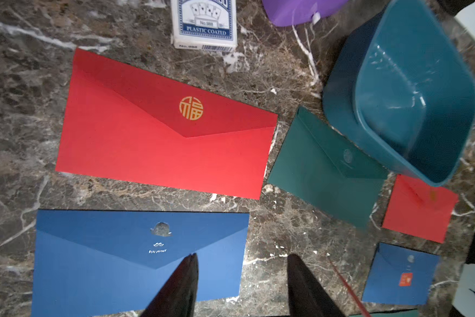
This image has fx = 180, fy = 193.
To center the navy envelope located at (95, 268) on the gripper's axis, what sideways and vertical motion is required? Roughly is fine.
0.15 m to the left, 0.10 m down.
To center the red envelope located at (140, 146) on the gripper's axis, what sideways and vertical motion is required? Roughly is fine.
0.10 m to the left, 0.01 m up.
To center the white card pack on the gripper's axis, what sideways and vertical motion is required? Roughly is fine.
0.03 m to the left, 0.12 m up.
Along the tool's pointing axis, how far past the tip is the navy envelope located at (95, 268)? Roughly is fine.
0.06 m.
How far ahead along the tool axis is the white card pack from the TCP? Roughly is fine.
0.16 m.
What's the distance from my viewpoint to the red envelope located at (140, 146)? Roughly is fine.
0.20 m.
